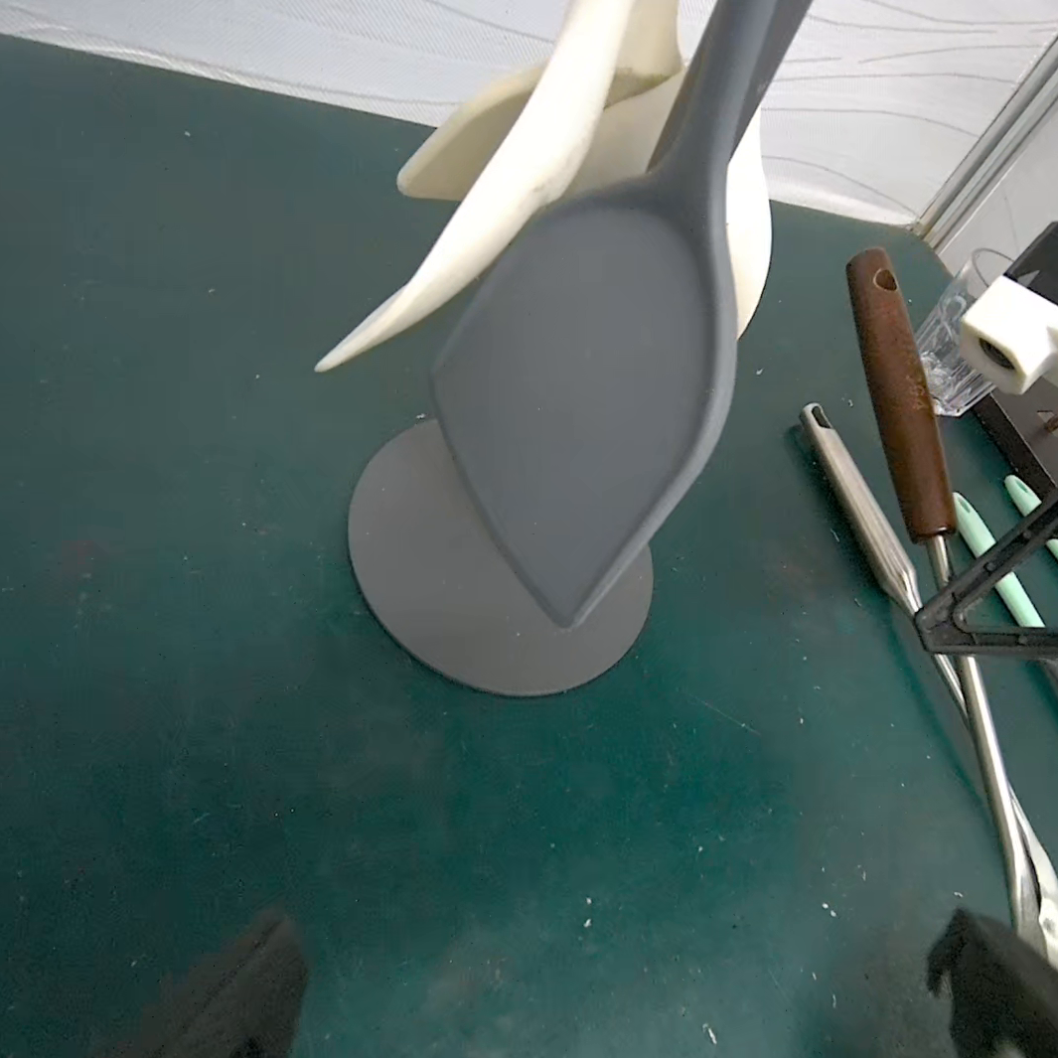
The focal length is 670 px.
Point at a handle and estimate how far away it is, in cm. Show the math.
Location: (888, 354)
Opposite edges: (863, 252), (936, 535)
Size in the image = sqrt((936 - 863)^2 + (535 - 252)^2) = 292 px
Real size: about 11.6 cm
Distance from the camera = focal length * real size / size in the image = 670 * 11.6 / 292 = 26.6 cm
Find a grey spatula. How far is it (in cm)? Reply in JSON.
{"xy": [584, 370], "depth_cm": 16.2}
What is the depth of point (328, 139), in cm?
39.0
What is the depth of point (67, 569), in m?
0.225
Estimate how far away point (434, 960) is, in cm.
21.2
